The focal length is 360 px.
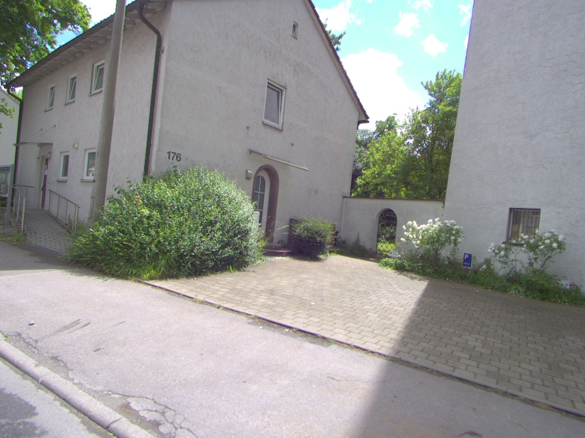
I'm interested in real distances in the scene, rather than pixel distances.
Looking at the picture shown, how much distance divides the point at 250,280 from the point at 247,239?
1491 mm

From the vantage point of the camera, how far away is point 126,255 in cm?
668

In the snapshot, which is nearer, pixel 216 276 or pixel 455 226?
pixel 216 276

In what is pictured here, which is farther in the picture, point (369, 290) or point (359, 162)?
point (359, 162)

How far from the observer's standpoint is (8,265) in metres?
6.48

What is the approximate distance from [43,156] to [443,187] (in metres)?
16.1

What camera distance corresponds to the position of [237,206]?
316 inches

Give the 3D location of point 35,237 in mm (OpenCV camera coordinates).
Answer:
(-6772, 480, 9583)

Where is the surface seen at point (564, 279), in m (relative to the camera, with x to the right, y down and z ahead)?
(7.28, 1.57, 9.53)

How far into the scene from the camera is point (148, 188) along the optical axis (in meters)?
7.65

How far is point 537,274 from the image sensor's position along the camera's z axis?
29.5 ft

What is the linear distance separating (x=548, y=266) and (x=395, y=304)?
544 cm

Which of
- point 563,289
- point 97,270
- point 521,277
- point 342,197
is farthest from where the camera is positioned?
point 342,197

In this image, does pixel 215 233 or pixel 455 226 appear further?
pixel 455 226

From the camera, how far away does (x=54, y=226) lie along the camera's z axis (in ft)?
37.9

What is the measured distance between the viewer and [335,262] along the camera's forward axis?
37.1 ft

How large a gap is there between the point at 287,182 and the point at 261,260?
376cm

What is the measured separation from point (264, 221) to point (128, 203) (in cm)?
554

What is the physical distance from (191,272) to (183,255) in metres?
0.38

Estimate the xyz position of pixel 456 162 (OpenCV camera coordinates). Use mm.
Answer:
(5500, -1812, 12072)

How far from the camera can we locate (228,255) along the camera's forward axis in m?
7.94

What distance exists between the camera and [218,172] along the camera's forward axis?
850cm

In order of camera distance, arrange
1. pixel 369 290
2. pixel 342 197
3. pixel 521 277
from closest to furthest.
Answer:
pixel 369 290
pixel 521 277
pixel 342 197
